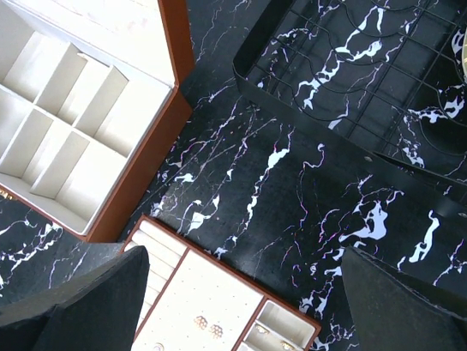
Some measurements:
[request] I need to center on the wooden box at <79, 109>. Shift left or right?
[reply] left
[request] left shift needed to align gripper with the black rack at <362, 73>? Answer yes or no.
[reply] no
[request] how far do I still have to push forward to be even with the wooden box at <79, 109>
Give it in cm.
[reply] 25.6cm
[request] What forward advance puts the fingertips level with the black rack at <362, 73> (cm)?
[reply] 26.9cm
